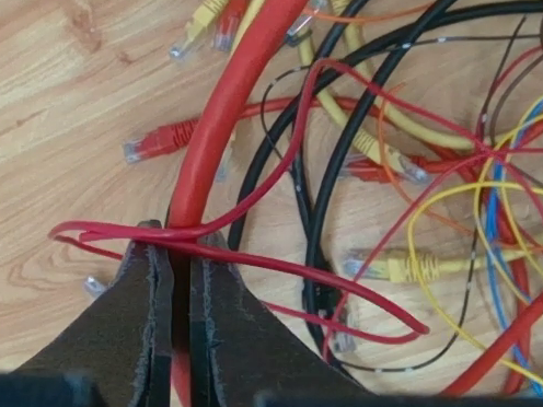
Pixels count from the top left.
Q1. Please estimate how far the spot at (412, 91) lies from the spot at (420, 181).
[a] 97mm
[b] 44mm
[c] 9mm
[d] 20mm
A1. [b]

Q2. how far away is the spot at (264, 162) from the camera in this shot
[a] 350mm
[b] 210mm
[c] 583mm
A2. [a]

Q3. Estimate how far from the lens the spot at (412, 91) is.
[a] 83mm
[b] 342mm
[c] 169mm
A3. [b]

Q4. The spot at (480, 372) is it farther from camera than the spot at (143, 304)?
[a] Yes
[b] No
A4. [a]

Q5. How far into the scene is the spot at (24, 214), counting from the camera?
[a] 401mm
[b] 122mm
[c] 270mm
[d] 182mm
A5. [a]

Q6. what is distance of the spot at (420, 181) to the camera
[a] 684mm
[b] 330mm
[c] 159mm
A6. [b]

Q7. From this vantage point, how far off is the spot at (56, 211)?
[a] 41mm
[b] 396mm
[c] 186mm
[d] 87mm
A7. [b]

Q8. How far are the spot at (264, 162) and the spot at (56, 211) from each other?
[a] 238mm
[b] 130mm
A8. [b]

